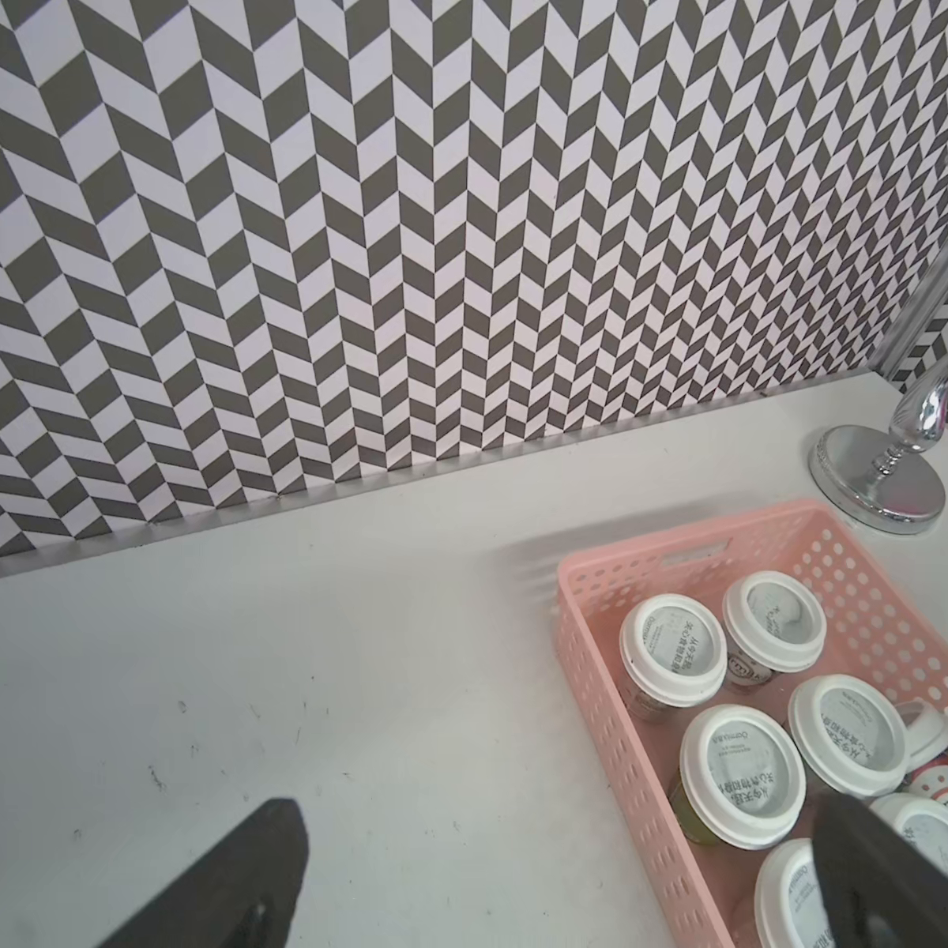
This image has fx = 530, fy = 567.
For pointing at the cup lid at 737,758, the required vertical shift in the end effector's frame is down.
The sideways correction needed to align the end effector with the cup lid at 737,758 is 122 mm right.
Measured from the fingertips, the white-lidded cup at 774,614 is 350 mm away.
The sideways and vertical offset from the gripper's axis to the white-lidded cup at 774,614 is 179 mm right and 156 mm down.
